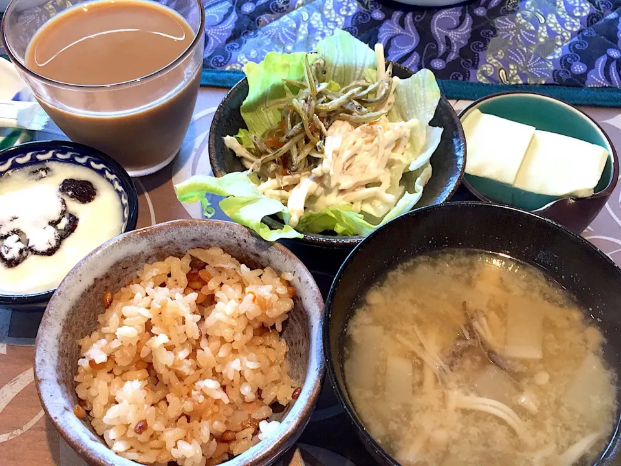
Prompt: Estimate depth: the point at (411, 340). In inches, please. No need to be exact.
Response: 12 in

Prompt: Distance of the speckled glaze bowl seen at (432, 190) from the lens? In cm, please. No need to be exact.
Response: 36 cm

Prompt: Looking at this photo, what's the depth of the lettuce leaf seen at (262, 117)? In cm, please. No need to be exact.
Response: 39 cm

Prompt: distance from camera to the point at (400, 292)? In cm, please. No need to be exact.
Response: 32 cm

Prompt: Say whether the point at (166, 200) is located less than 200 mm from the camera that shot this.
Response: no

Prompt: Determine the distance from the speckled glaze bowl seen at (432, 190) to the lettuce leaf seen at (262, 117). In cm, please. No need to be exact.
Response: 10 cm

